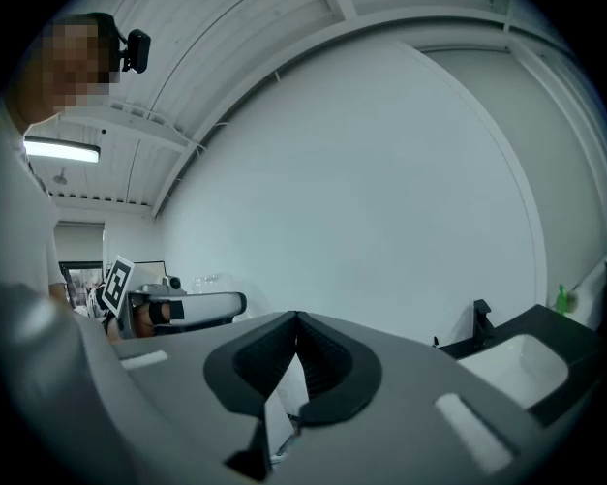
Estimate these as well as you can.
Which of point (219, 172) and point (395, 263) is at the greater distance from the camera? Reply in plain English.
Answer: For point (219, 172) versus point (395, 263), the deeper object is point (219, 172).
Which of point (410, 254) and point (240, 119) is at the greater distance from the camera? Reply in plain English.
Answer: For point (410, 254) versus point (240, 119), the deeper object is point (240, 119).
Which of point (350, 168) and point (179, 231) is at the greater distance from the camera? Reply in plain English.
Answer: For point (350, 168) versus point (179, 231), the deeper object is point (179, 231).
Let me know the depth of point (215, 192). (Unit: centimetres) Reply in plain English.
Answer: Point (215, 192) lies at roughly 117.2 cm from the camera.
Next, the distance between point (215, 192) and point (395, 263). (Unit: centimetres) Reply in plain English.
Answer: Going straight from point (215, 192) to point (395, 263) covers 144.1 cm.
Can you measure point (240, 119) to point (410, 254) in centimetres? Reply in plain English.
Answer: Going straight from point (240, 119) to point (410, 254) covers 177.7 cm.
